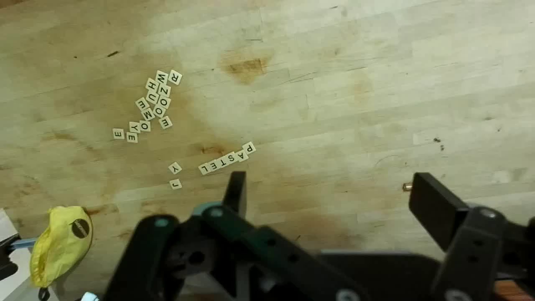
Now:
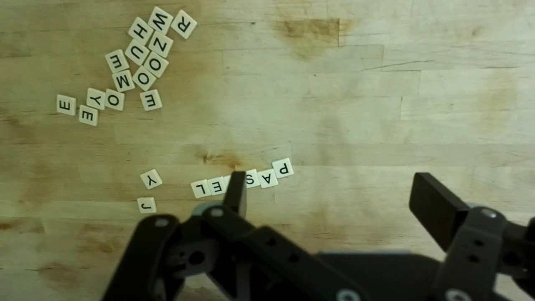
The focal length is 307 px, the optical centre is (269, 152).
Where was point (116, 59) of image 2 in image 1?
[141, 103]
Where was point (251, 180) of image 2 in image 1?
[232, 158]
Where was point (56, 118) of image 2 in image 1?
[114, 142]
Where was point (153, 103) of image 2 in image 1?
[167, 123]
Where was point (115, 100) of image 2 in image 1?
[145, 126]
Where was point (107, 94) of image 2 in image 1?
[140, 123]
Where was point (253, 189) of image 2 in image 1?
[235, 164]
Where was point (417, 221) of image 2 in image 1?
[335, 165]
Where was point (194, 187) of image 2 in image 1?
[201, 168]
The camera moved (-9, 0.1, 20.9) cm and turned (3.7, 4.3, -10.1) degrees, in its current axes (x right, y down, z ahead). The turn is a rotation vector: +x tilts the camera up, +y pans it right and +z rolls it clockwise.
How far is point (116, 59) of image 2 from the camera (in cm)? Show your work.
Match in image 1: (141, 103)
Lens distortion: small
With the camera's turn undone = (141, 103) rotated by (-3.7, -4.3, 10.1) degrees = (124, 98)
Disparity in y = 98 − 59 = 39 px
Pixels from centre = 98 − 152 = -54 px
Depth = (focal length × move down − pixels from centre × move ahead) / disparity = (307 × 0.1 − (-54) × 20.9) / 39 = (30.7 − (-1128.6)) / 39 = 1159.3 / 39 = 29.7 cm
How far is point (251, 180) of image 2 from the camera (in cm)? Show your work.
Match in image 1: (232, 158)
Lens distortion: small
With the camera's turn undone = (232, 158) rotated by (-3.7, -4.3, 10.1) degrees = (206, 169)
Disparity in x = 206 − 251 = -45 px
Pixels from centre = 206 − 269 = -63 px
Depth = (focal length × move right − pixels from centre × move ahead) / disparity = (307 × (-9) − (-63) × 20.9) / (-45) = (-2763 − (-1316.7)) / (-45) = -1446.3 / (-45) = 32.1 cm
